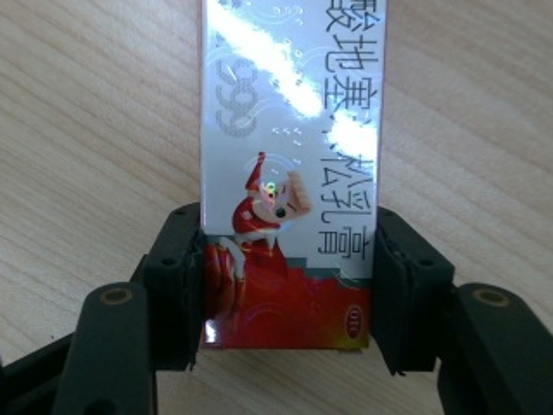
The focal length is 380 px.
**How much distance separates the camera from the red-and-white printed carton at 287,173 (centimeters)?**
8.3 cm

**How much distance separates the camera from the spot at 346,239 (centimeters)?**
8.5 cm

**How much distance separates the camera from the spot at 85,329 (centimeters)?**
5.9 cm

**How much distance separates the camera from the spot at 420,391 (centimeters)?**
12.2 cm

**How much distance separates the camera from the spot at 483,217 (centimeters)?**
11.7 cm

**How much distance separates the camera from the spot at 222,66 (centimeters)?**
7.9 cm

